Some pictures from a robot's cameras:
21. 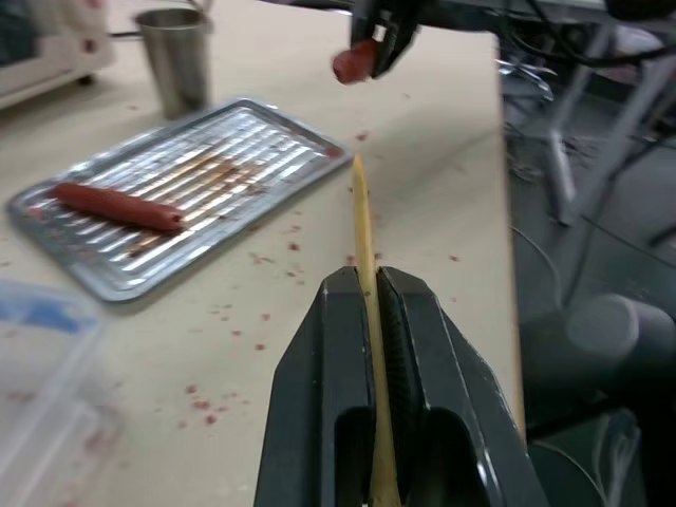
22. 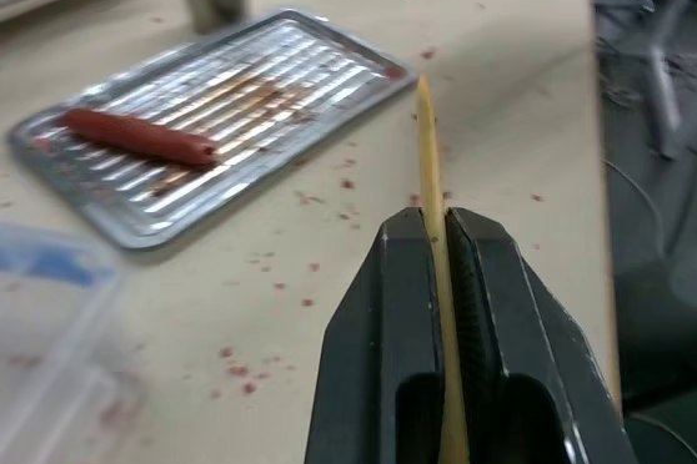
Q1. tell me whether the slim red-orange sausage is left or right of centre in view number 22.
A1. left

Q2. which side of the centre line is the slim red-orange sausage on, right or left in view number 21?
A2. left

